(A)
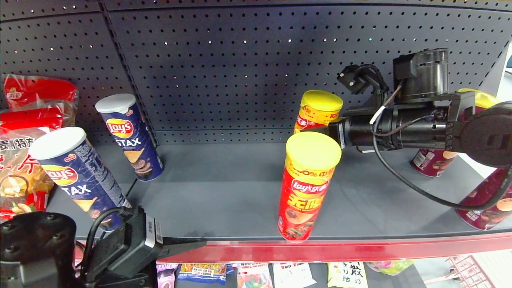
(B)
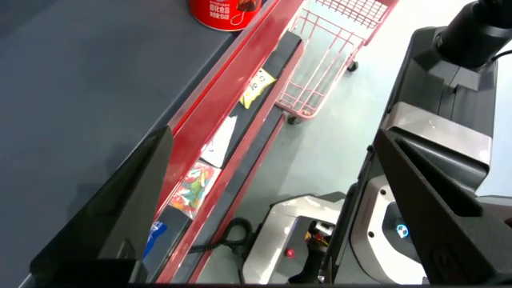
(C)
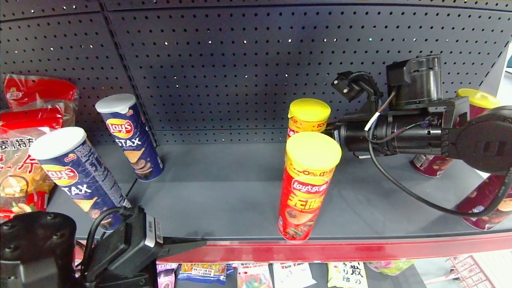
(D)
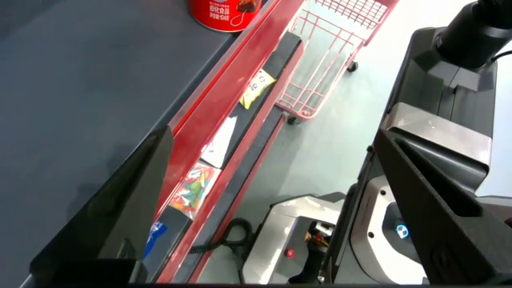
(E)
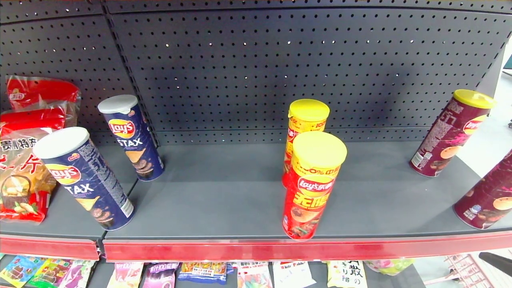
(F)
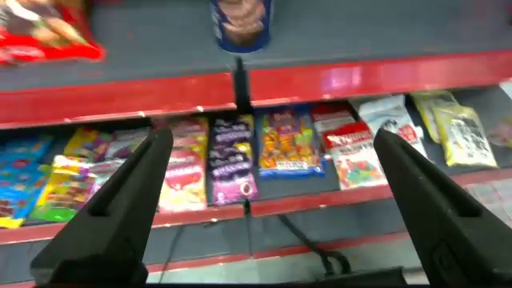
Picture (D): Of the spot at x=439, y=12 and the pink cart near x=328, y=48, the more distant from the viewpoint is the spot at x=439, y=12.
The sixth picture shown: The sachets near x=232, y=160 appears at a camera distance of 25.9 in.
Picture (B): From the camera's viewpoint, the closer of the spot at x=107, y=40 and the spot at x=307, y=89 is the spot at x=107, y=40.
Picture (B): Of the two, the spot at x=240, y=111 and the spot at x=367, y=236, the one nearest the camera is the spot at x=367, y=236.
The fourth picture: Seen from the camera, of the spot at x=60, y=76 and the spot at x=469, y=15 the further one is the spot at x=469, y=15.
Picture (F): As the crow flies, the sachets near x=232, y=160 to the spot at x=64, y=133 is 18.3 in.
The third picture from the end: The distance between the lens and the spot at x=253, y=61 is 10.0 in.
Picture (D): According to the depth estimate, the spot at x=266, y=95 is 28.2 in from the camera.
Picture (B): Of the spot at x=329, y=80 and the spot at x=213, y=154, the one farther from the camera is the spot at x=329, y=80.
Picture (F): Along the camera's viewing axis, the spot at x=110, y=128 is 28.3 in out.
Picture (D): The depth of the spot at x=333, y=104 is 55.0 in.
